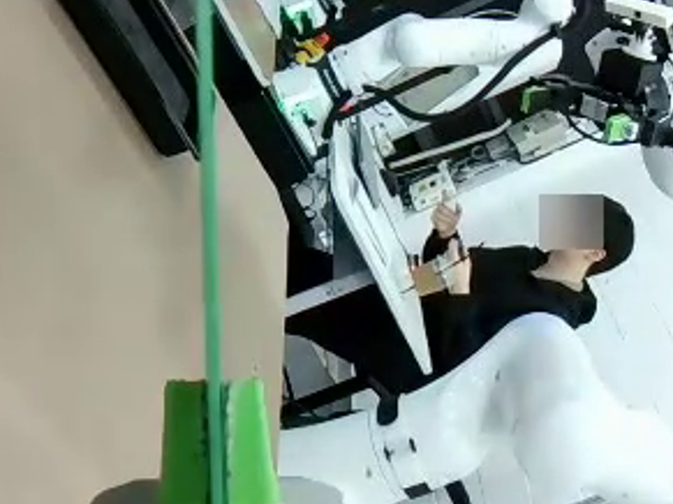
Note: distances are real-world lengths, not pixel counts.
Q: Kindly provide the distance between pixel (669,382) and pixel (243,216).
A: 3.54 meters
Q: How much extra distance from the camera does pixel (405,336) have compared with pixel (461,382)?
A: 1.30 meters
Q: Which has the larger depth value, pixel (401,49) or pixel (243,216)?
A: pixel (401,49)
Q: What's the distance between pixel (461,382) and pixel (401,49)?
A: 1.12 meters
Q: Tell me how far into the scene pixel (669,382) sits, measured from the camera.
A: 3.82 meters
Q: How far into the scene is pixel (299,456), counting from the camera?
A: 0.92 meters
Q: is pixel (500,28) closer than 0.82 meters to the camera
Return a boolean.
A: false
